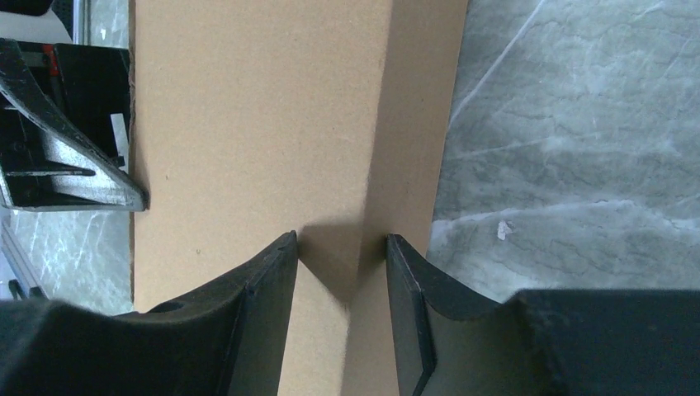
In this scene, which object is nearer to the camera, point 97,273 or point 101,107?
point 101,107

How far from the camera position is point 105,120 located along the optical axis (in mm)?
270

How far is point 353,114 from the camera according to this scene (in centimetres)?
13.2

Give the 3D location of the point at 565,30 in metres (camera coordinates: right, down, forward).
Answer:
(0.084, -0.067, 0.143)

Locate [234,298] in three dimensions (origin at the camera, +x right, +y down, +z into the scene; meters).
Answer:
(-0.026, 0.022, 0.078)

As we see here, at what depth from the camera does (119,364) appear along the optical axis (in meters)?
0.041

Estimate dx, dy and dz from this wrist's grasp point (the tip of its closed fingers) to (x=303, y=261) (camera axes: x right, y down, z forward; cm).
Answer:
(-1.7, 0.9, 0.1)

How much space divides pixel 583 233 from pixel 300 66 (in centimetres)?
13.4

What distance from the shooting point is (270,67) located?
154 millimetres

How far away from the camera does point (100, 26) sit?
0.377 meters

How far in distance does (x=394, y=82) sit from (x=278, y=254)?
0.240 feet

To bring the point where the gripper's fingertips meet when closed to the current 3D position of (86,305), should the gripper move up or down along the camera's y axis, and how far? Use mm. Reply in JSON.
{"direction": "down", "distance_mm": 129}

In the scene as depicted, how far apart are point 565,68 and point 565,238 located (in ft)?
0.230

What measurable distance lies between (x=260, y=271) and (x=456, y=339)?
2.54 inches

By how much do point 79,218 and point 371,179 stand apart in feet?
1.618

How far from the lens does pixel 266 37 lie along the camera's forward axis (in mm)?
154

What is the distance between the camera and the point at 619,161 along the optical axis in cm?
13.6

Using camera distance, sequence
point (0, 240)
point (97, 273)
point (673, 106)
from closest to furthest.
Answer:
point (673, 106), point (97, 273), point (0, 240)

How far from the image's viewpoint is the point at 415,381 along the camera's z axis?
0.075m

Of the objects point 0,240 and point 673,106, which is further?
point 0,240

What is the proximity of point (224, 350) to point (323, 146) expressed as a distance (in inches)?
3.53

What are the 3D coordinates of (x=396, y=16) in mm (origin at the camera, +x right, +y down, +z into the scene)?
(14, -63, 124)

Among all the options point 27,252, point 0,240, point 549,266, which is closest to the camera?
point 549,266

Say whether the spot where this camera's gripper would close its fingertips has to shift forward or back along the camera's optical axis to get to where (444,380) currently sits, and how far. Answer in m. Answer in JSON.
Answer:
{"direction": "back", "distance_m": 0.088}

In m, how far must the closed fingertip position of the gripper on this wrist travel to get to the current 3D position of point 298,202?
0.025

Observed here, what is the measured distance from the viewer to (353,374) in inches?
5.88

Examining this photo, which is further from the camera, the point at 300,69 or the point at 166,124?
the point at 166,124
